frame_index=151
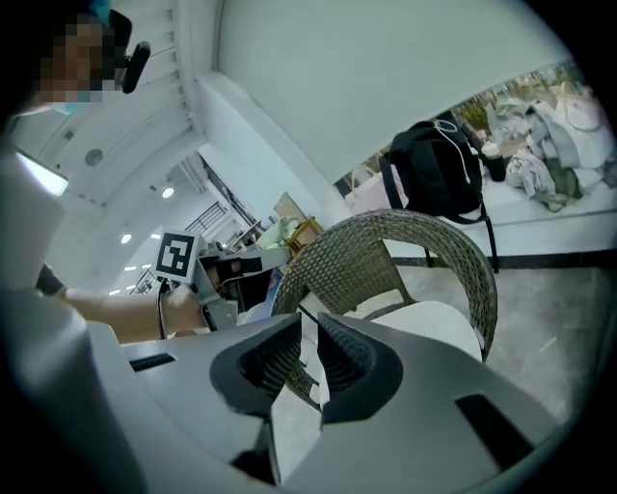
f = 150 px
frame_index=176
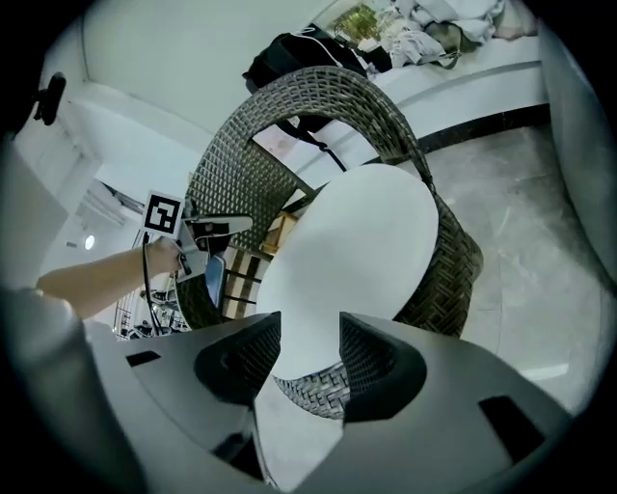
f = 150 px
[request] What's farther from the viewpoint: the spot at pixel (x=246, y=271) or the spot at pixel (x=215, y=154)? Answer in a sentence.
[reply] I think the spot at pixel (x=246, y=271).
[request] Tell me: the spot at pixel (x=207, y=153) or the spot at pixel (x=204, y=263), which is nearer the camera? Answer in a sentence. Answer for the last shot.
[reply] That's the spot at pixel (x=204, y=263).
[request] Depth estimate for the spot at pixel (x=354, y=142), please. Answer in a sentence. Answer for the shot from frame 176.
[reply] Its depth is about 23.0 in.
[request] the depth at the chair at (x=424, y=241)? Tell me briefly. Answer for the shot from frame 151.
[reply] 10.5 in or so.
